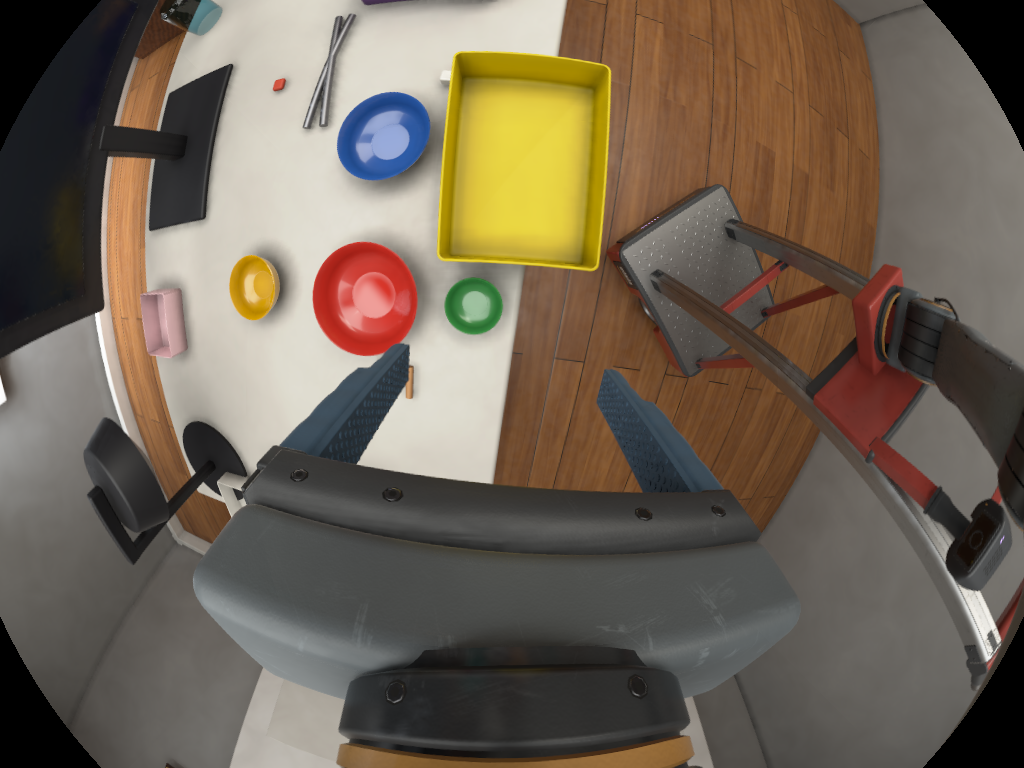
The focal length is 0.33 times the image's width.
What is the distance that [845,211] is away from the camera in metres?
1.05

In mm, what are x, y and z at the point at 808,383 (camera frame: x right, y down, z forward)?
(611, -1, 510)

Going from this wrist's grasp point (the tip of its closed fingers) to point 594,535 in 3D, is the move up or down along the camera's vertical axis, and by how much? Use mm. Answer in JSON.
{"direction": "down", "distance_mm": 38}

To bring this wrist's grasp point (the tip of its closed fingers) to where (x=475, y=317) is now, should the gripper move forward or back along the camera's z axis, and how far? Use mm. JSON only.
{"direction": "forward", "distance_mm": 332}

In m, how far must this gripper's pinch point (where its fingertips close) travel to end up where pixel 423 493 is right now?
0.14

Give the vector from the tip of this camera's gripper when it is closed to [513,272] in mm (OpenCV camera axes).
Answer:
(6, -172, 313)

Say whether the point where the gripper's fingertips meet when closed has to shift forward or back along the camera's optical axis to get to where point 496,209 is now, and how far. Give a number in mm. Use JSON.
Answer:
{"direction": "forward", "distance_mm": 268}

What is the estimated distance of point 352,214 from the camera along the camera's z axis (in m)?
0.47

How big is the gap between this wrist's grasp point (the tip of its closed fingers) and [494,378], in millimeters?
385

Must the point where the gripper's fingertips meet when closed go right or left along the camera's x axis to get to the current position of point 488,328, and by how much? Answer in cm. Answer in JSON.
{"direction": "left", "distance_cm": 3.3}

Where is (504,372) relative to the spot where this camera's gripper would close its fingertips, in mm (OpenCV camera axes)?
(-9, -14, 380)

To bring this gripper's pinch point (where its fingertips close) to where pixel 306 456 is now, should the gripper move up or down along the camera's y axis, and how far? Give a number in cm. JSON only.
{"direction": "down", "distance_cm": 2.4}

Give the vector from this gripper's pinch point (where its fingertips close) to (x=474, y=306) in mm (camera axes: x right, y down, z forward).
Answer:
(-57, -119, 326)

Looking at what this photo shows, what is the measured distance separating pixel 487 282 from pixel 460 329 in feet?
0.28

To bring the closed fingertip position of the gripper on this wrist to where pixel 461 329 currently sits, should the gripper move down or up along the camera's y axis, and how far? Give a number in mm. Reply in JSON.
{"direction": "up", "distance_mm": 79}

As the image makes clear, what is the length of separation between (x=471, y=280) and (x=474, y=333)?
0.08 m

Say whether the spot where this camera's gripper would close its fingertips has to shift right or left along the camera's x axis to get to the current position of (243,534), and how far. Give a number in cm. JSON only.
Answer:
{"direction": "left", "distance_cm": 4.8}

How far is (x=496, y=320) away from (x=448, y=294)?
0.277 ft

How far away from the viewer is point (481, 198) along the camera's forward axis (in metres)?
0.47

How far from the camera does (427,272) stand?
0.52 meters
